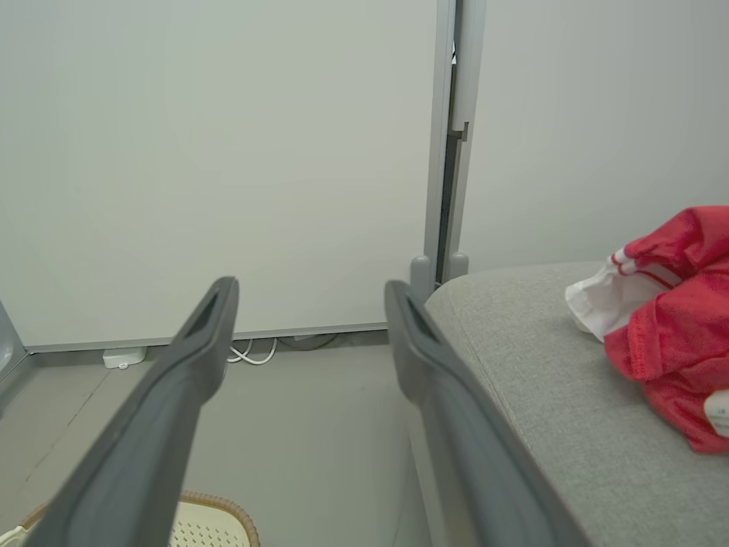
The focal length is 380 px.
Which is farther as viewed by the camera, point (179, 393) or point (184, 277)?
point (184, 277)

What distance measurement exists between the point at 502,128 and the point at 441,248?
255mm

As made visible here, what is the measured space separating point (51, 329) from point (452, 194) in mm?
945

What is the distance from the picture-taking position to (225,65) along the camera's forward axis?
59.4 centimetres

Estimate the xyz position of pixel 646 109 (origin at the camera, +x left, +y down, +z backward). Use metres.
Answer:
(-0.506, -0.297, -0.714)

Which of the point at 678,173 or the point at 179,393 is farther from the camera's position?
the point at 678,173

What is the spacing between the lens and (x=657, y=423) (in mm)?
271

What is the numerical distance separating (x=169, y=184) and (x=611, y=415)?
2.365 feet

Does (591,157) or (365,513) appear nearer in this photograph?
(365,513)

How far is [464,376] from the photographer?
0.256 ft

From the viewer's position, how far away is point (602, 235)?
0.829m

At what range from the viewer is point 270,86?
61.9cm

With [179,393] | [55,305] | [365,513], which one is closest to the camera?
[179,393]

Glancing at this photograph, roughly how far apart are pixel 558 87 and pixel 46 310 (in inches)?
44.61

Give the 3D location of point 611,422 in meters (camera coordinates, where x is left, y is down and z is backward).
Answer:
(-0.172, 0.104, -0.278)

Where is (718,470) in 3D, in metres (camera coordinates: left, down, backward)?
(-0.211, 0.118, -0.236)

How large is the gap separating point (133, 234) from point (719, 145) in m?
1.158

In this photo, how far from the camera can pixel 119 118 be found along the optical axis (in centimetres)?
60.1

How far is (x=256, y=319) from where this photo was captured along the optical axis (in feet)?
2.708

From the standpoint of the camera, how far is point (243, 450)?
0.655 meters

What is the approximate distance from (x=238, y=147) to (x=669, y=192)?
0.849m

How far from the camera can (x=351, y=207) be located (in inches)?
29.02

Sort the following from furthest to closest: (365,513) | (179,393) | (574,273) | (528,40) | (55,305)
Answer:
(55,305)
(528,40)
(365,513)
(574,273)
(179,393)
